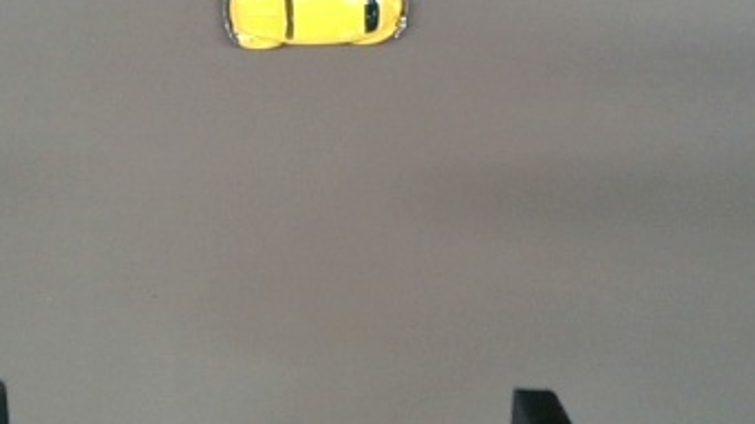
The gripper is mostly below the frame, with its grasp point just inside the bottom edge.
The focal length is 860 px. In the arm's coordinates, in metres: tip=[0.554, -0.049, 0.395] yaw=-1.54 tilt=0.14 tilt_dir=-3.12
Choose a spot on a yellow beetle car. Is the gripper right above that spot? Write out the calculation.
Yellow beetle car: pixel (314, 7)
Going straight down, the gripper lands at: (299, 42)
Error right in the image ≈ 0.010 m
Error up in the image ≈ 0.022 m
Image right, in the arm's axes = (cos(yaw), sin(yaw)) = (cos(-1.54), sin(-1.54)) = (0.031, -1.000)
Image up, in the arm's axes = (-sin(yaw), cos(yaw)) = (1.000, 0.031)
Move = error right × image right + error up × image up = 0.010 × (0.031, -1.000) + 0.022 × (1.000, 0.031) = (0.022, -0.009) m
Goal = tip + move = (0.554, -0.049) + (0.022, -0.009) = (0.576, -0.058) m
Length of the move = √(0.022² + (-0.009)²) = 0.024 m
Lined up (within 0.02 m)? 0.024 ≥ 0.02, so no
